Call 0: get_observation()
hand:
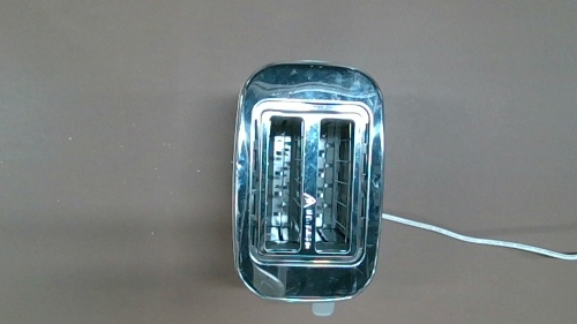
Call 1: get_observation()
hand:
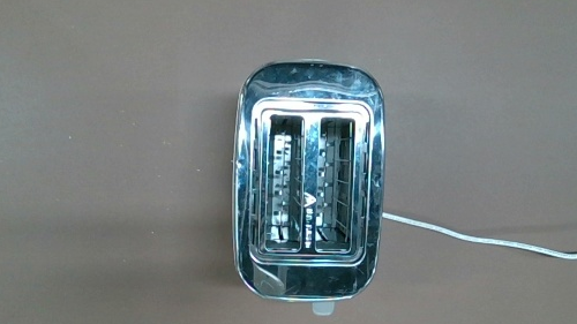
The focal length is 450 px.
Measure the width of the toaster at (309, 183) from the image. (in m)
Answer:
About 0.154 m.
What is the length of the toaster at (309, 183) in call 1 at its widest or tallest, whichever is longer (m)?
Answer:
About 0.245 m.
